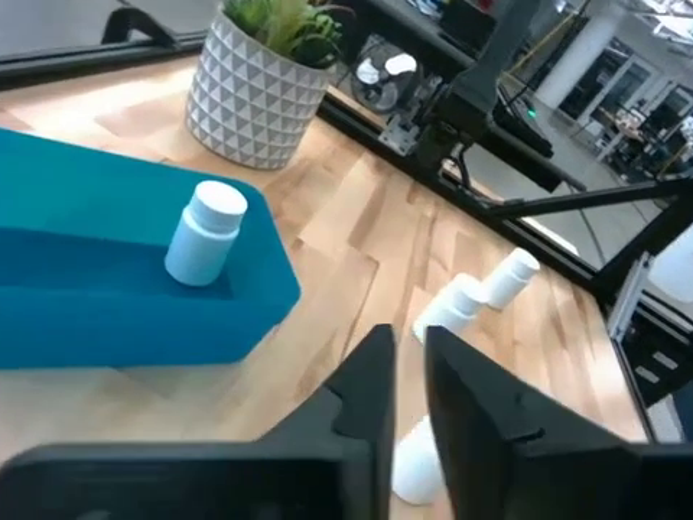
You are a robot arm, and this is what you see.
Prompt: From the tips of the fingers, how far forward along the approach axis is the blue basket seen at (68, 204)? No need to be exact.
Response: 21 cm

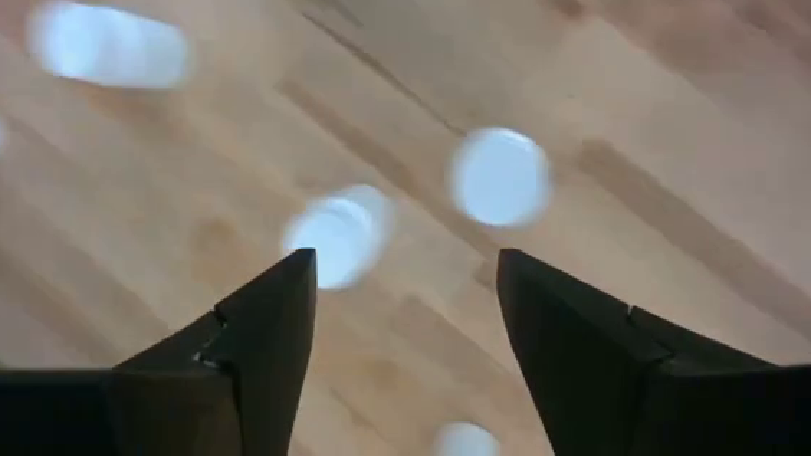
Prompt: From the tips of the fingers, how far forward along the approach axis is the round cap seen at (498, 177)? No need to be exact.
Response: 8 cm

